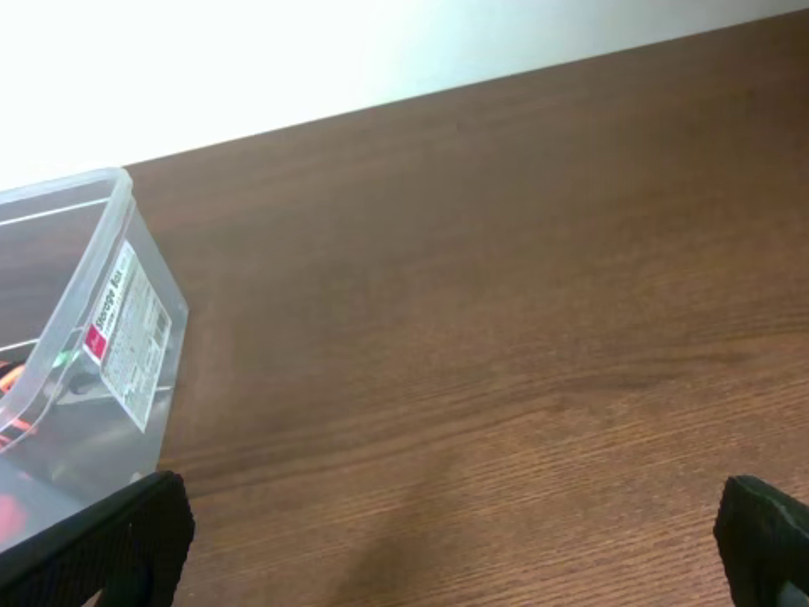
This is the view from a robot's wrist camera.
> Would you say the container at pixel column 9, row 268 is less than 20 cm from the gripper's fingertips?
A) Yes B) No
B)
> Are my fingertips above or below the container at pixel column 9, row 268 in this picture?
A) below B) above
A)
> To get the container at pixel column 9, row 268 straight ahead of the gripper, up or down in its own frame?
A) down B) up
A)
